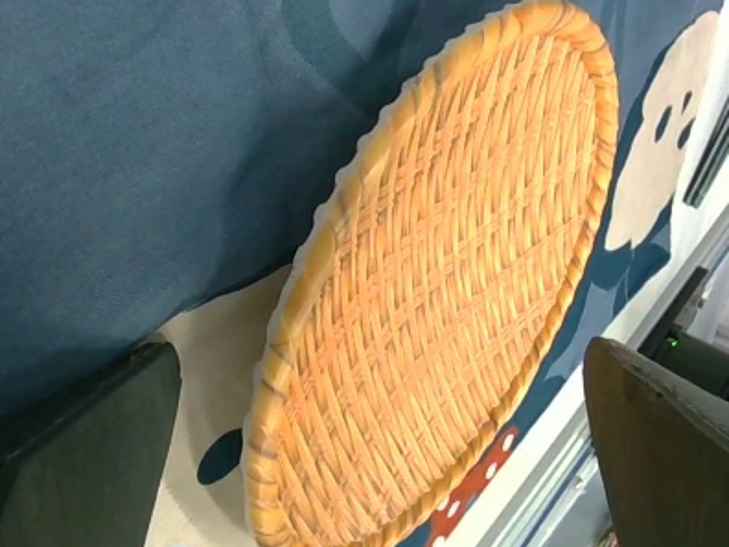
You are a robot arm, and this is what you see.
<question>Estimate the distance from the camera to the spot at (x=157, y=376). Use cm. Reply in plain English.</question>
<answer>13.8 cm.</answer>
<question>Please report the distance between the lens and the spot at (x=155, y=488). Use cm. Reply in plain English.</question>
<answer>I'd estimate 13.9 cm.</answer>
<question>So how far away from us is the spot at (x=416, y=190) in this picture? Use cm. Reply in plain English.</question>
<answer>About 18.2 cm.</answer>
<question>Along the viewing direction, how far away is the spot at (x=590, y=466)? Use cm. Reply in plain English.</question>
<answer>62.7 cm or so.</answer>
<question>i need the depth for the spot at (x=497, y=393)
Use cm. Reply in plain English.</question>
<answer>Maybe 28.0 cm.</answer>
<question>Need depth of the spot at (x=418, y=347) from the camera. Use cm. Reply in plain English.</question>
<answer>About 23.0 cm.</answer>
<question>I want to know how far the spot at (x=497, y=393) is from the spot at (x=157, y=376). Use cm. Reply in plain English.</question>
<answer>Just about 17.1 cm.</answer>
